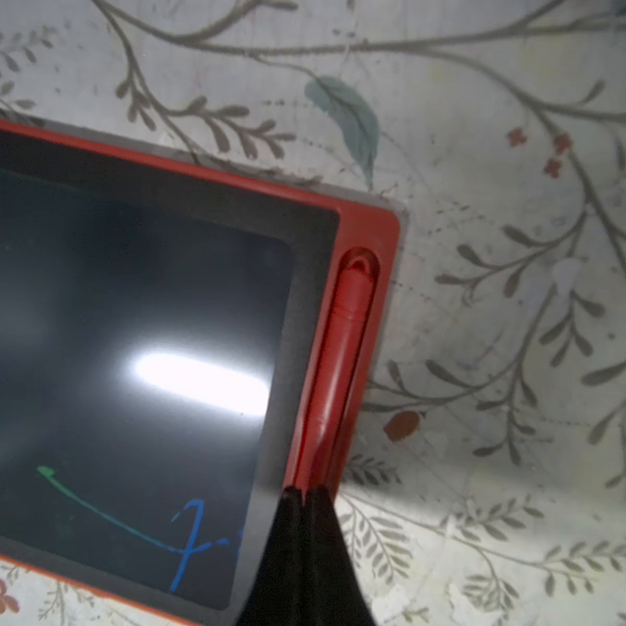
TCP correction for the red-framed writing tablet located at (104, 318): left by 0.06 m; up by 0.04 m
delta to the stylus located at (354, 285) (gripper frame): right by 0.01 m; up by 0.05 m; forward by 0.02 m
